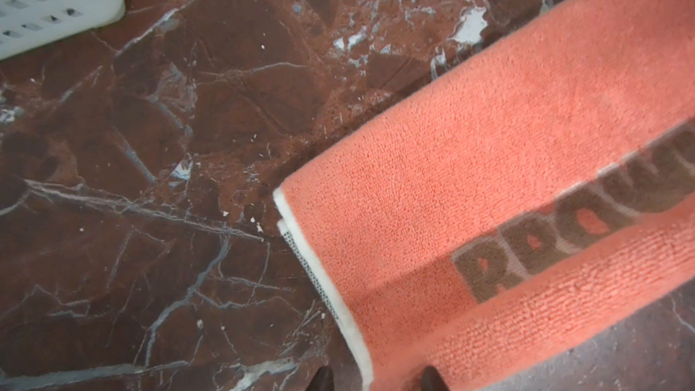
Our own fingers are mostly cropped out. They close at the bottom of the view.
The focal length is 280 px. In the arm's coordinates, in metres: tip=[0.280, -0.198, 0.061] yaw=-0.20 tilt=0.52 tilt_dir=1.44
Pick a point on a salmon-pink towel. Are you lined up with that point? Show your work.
Salmon-pink towel: at (564, 178)
Where the gripper would land: (378, 352)
Gap right in the picture ≈ 0.088 m
Gap up in the picture ≈ 0.074 m
Picture right, in the arm's axes = (cos(yaw), sin(yaw)) = (cos(-0.20), sin(-0.20)) = (0.980, -0.199)
Picture up, in the arm's axes = (-sin(yaw), cos(yaw)) = (0.199, 0.980)
Move = gap right × picture right + gap up × picture up = 0.088 × (0.980, -0.199) + 0.074 × (0.199, 0.980) = (0.101, 0.055) m
New position = tip + move = (0.280, -0.198) + (0.101, 0.055) = (0.381, -0.143) m
Length of the move = √(0.101² + 0.055²) = 0.115 m
Lined up (within 0.02 m)? 0.115 ≥ 0.02, so no
